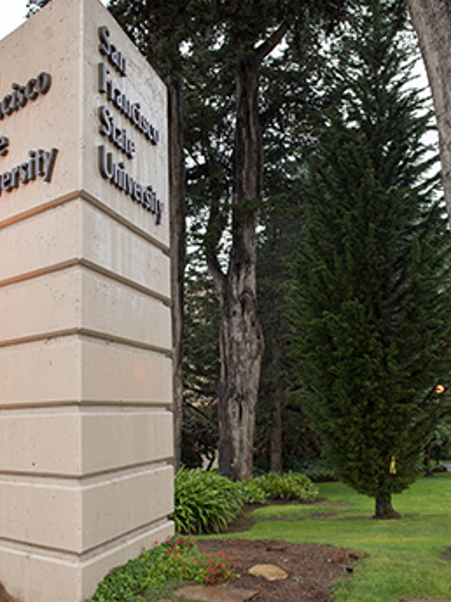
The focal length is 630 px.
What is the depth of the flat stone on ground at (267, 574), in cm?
506.4
